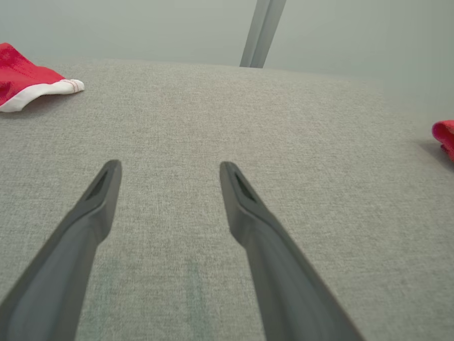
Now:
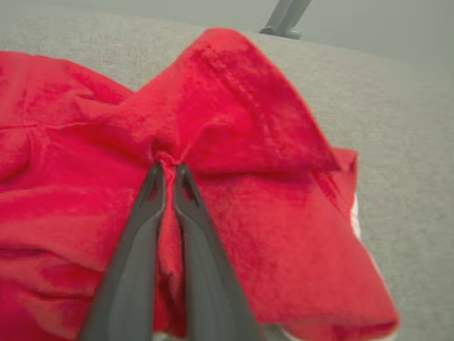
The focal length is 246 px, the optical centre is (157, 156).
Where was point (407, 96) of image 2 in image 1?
[288, 80]
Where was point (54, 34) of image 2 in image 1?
[75, 62]
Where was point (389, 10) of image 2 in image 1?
[331, 46]
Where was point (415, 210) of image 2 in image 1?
[256, 118]
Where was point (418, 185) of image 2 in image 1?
[265, 110]
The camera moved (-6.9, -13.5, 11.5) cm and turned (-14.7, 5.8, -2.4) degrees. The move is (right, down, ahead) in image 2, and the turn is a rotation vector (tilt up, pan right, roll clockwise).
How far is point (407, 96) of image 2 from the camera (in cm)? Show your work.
Match in image 1: (288, 80)
Lens distortion: too large to triangulate
Depth ≈ 21.4 cm
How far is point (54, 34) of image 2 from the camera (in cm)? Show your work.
Match in image 1: (75, 62)
Lens distortion: small
Without the rotation = (75, 62) rotated by (14.7, -5.8, 2.4) degrees = (37, -32)
Disparity in y = -32 - 34 = -66 px
Pixels from centre = -32 - 156 = -188 px
Depth = (focal length × move down - pixels from centre × move ahead) / disparity = (246 × (-13.5) - (-188) × 11.5) / (-66) = (-3321 - (-2162)) / (-66) = -1159 / (-66) = 17.6 cm
